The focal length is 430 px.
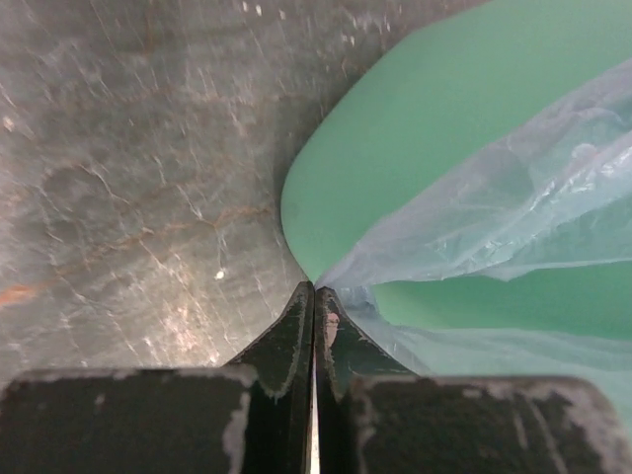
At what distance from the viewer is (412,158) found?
0.179 metres

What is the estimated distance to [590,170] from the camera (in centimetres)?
15.4

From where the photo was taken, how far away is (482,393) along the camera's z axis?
3.2 centimetres

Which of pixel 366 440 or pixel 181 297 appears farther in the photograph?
pixel 181 297

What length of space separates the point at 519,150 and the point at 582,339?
0.076m

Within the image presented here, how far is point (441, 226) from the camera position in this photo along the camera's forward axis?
166 millimetres

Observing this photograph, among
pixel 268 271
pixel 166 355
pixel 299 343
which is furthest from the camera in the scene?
pixel 268 271

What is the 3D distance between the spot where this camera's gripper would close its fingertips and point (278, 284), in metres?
0.090

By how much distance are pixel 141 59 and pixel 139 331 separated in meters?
0.120

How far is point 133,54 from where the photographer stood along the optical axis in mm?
179

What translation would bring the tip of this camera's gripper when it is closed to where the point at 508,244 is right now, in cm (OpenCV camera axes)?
(7.5, -1.6, 1.6)

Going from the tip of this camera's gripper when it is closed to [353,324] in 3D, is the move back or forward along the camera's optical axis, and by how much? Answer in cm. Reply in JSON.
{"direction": "back", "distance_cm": 4.7}

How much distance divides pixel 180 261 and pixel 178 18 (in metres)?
0.109

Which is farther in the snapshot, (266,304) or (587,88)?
(266,304)

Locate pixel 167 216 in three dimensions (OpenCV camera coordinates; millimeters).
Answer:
(-68, -9, 196)

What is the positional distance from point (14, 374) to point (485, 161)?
0.665 feet

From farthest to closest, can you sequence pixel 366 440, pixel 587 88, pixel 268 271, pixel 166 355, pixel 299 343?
pixel 268 271 > pixel 166 355 > pixel 587 88 > pixel 299 343 > pixel 366 440

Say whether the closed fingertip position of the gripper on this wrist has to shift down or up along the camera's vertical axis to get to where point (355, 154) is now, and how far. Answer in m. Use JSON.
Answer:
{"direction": "up", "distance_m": 0.057}

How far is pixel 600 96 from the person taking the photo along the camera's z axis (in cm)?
15.4

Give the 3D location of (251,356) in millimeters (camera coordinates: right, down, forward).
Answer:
(-13, 24, 85)

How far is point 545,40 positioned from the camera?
17.2 cm

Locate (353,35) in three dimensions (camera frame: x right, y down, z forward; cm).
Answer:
(2.1, -11.6, 24.5)

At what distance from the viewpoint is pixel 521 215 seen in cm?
16.0

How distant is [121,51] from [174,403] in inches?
7.24

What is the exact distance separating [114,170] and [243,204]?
0.063 metres

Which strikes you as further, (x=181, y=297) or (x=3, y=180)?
(x=181, y=297)

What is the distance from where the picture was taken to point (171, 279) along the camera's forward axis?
20.1cm
